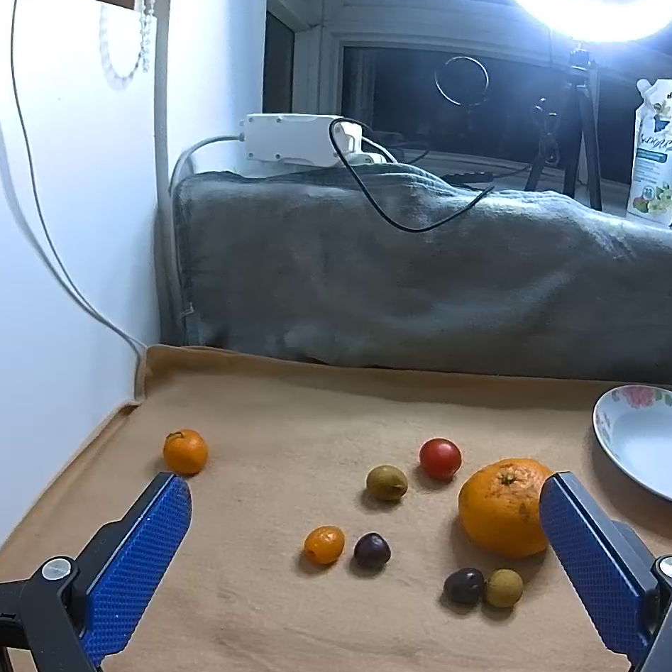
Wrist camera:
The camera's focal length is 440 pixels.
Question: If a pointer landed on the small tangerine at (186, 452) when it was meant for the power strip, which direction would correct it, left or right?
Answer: right

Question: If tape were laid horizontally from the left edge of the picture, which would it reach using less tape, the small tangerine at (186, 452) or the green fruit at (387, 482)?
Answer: the small tangerine

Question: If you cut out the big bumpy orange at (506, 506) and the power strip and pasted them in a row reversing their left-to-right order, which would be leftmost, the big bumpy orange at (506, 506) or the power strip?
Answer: the big bumpy orange

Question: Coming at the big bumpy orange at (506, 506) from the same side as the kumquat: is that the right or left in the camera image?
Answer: left

